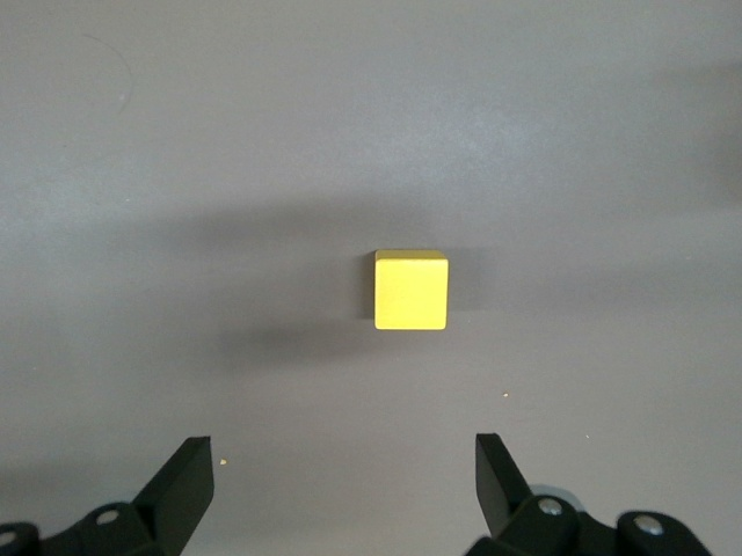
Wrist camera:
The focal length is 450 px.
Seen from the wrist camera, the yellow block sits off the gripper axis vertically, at three centimetres up.
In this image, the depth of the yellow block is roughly thirty-one centimetres.
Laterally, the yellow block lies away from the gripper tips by four centimetres to the right.
